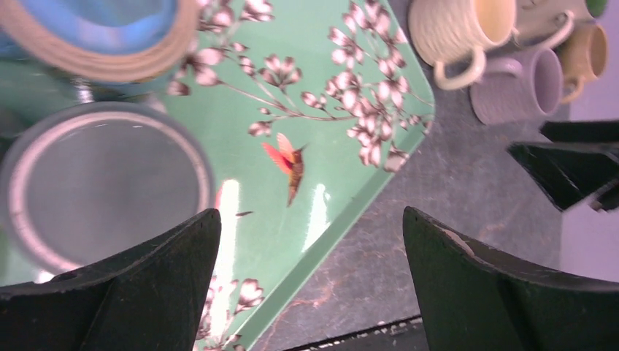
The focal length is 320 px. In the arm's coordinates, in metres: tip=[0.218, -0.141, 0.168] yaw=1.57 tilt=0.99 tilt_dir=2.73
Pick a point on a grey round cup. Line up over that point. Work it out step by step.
Grey round cup: pixel (106, 175)
Spot straight below the gripper: (221, 197)
Gap right in the image ≈ -0.083 m
Gap up in the image ≈ 0.019 m
Image right, in the arm's axes = (cos(yaw), sin(yaw)) = (cos(1.57), sin(1.57)) = (0.001, 1.000)
Image up, in the arm's axes = (-sin(yaw), cos(yaw)) = (-1.000, 0.001)
Move = gap right × image right + gap up × image up = -0.083 × (0.001, 1.000) + 0.019 × (-1.000, 0.001) = (-0.019, -0.083) m
New position = tip + move = (0.218, -0.141) + (-0.019, -0.083) = (0.199, -0.224) m
Length of the move = √((-0.019)² + (-0.083)²) = 0.085 m
Lined up already (within 0.02 m)? 0.085 ≥ 0.02, so no
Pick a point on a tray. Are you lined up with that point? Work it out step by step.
Tray: pixel (299, 98)
Spot straight below the gripper: (221, 197)
Gap right in the image ≈ 0.079 m
Gap up in the image ≈ 0.096 m
Image right, in the arm's axes = (cos(yaw), sin(yaw)) = (cos(1.57), sin(1.57)) = (0.001, 1.000)
Image up, in the arm's axes = (-sin(yaw), cos(yaw)) = (-1.000, 0.001)
Move = gap right × image right + gap up × image up = 0.079 × (0.001, 1.000) + 0.096 × (-1.000, 0.001) = (-0.096, 0.079) m
New position = tip + move = (0.218, -0.141) + (-0.096, 0.079) = (0.122, -0.062) m
Length of the move = √((-0.096)² + 0.079²) = 0.124 m
Lined up (within 0.02 m)? 0.124 ≥ 0.02, so no
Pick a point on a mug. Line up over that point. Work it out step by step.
Mug: pixel (517, 94)
Spot straight below the gripper: (221, 197)
Gap right in the image ≈ 0.377 m
Gap up in the image ≈ 0.124 m
Image right, in the arm's axes = (cos(yaw), sin(yaw)) = (cos(1.57), sin(1.57)) = (0.001, 1.000)
Image up, in the arm's axes = (-sin(yaw), cos(yaw)) = (-1.000, 0.001)
Move = gap right × image right + gap up × image up = 0.377 × (0.001, 1.000) + 0.124 × (-1.000, 0.001) = (-0.124, 0.377) m
New position = tip + move = (0.218, -0.141) + (-0.124, 0.377) = (0.094, 0.236) m
Length of the move = √((-0.124)² + 0.377²) = 0.397 m
Lined up already (within 0.02 m)? 0.397 ≥ 0.02, so no
